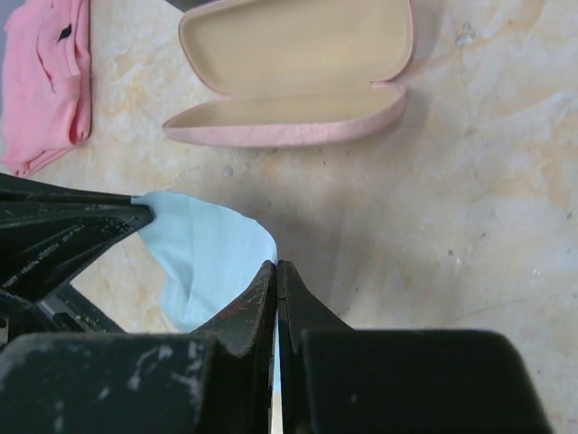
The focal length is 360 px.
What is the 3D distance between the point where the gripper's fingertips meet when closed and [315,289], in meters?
0.07

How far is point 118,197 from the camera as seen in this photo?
0.20 metres

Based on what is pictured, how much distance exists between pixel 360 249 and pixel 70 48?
405mm

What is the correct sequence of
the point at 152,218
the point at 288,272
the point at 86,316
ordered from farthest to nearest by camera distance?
the point at 86,316 > the point at 152,218 > the point at 288,272

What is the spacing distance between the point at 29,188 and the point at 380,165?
185 mm

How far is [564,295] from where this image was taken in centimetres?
15.0

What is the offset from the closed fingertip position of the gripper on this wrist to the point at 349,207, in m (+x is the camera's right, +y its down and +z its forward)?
(0.040, -0.027, 0.060)

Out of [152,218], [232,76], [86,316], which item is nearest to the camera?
[152,218]

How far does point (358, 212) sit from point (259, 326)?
0.448 feet

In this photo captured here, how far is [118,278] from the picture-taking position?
33.3 centimetres

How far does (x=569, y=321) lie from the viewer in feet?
0.49

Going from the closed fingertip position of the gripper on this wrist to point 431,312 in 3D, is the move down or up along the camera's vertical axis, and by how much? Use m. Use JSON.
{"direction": "down", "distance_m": 0.027}

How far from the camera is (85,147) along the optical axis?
391mm

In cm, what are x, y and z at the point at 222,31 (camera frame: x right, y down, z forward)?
(-4.4, -12.5, 23.3)

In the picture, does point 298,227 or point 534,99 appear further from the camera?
point 298,227

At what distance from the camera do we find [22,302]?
0.19 m

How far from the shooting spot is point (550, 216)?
15.5 centimetres

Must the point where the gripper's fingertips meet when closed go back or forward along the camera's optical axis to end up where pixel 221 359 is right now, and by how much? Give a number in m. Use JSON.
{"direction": "back", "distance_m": 0.112}

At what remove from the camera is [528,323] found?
15.6 cm

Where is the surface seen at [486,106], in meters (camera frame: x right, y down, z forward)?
(0.097, -0.056, 0.173)

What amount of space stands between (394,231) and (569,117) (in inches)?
3.64

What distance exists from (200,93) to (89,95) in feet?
0.60

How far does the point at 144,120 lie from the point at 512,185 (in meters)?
0.30

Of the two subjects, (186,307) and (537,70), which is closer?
(537,70)

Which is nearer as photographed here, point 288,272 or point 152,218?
point 288,272

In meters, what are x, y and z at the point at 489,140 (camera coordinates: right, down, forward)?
(0.098, -0.039, 0.171)

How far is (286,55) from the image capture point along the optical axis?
231 mm
